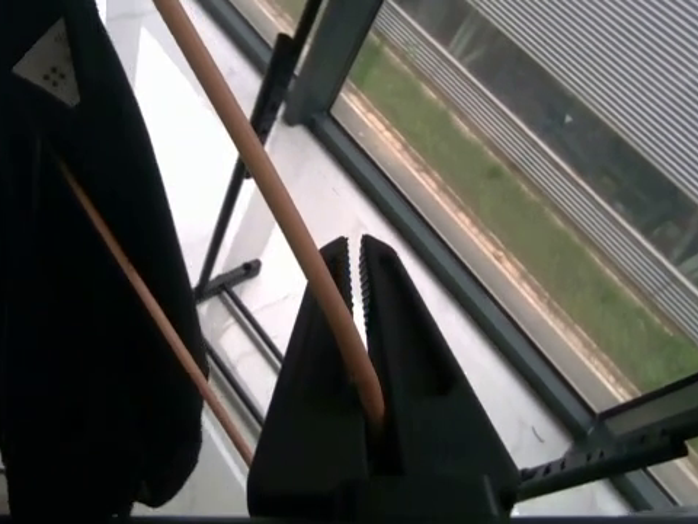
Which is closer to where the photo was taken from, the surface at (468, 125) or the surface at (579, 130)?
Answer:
The surface at (579, 130) is closer.
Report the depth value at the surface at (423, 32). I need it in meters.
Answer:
Looks like 1.43m.
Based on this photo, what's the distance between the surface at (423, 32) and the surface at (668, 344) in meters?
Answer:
Approximately 1.09m.
